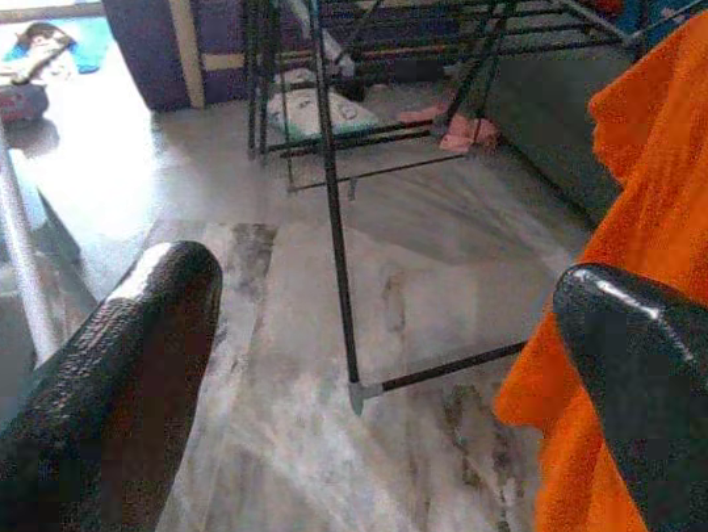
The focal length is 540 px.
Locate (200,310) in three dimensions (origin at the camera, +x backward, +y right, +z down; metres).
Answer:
(-0.091, -0.026, 0.008)

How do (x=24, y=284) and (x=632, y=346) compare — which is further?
(x=24, y=284)

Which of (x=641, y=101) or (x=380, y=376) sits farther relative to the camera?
(x=380, y=376)

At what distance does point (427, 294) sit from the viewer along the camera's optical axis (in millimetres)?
1094

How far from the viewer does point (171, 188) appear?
4.239ft

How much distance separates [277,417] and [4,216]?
0.550 m

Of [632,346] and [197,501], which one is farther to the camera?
[197,501]

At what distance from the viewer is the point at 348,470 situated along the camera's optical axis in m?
0.832

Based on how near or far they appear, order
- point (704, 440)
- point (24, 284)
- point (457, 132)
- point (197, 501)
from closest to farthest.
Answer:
point (704, 440) < point (24, 284) < point (197, 501) < point (457, 132)

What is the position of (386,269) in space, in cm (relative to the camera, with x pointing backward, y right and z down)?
(-113.5, 6.9, 0.8)

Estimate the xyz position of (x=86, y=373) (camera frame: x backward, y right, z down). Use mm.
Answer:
(-63, -31, 13)

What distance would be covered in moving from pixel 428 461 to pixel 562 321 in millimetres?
809

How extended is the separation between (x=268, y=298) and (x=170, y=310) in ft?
3.271

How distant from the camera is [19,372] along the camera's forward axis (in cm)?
50.0

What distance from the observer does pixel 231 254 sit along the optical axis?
1.148 meters

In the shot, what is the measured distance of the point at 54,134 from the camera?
1420mm

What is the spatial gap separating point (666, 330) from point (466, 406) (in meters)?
0.895

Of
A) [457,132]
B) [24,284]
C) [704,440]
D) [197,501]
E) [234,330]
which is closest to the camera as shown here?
[704,440]

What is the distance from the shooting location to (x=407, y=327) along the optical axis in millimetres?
1028

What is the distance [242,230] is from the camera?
1201 millimetres

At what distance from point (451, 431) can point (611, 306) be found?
857mm

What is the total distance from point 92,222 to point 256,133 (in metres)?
0.437

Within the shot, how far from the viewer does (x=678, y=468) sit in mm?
70
